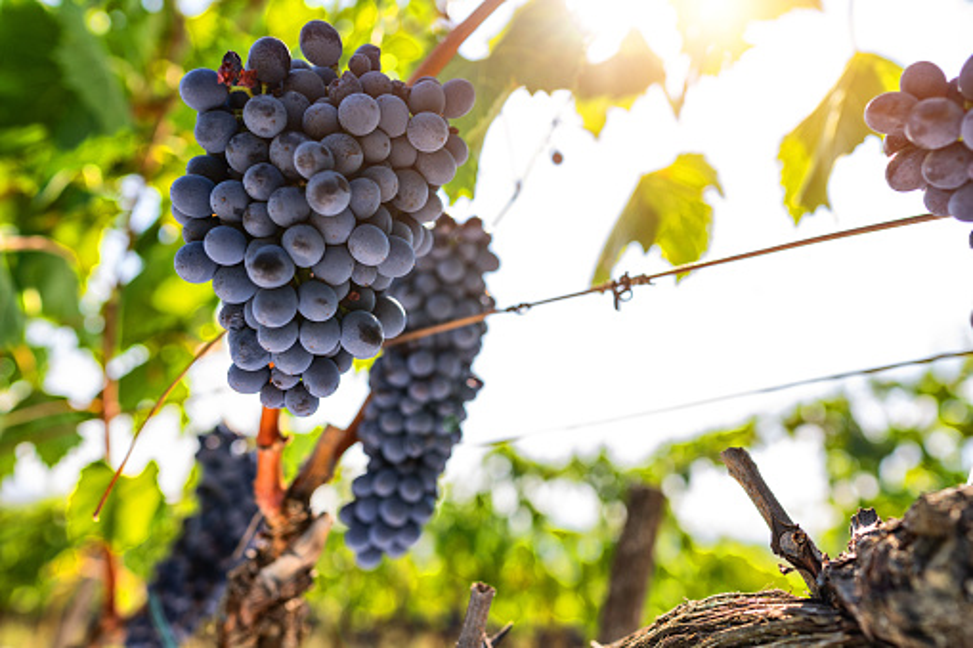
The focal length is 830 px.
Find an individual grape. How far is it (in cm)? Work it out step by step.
Pixel: (933, 123)
Edges: (907, 134), (962, 111)
Apparent span = sqrt((962 - 907)**2 + (134 - 111)**2) = 60 px
Real span ~ 1.5 cm
Distance from the camera = focal length * real span / apparent span = 830 * 1.5 / 60 = 20.8 cm
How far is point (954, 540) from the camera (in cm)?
19.5
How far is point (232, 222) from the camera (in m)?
0.23
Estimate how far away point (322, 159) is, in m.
0.23
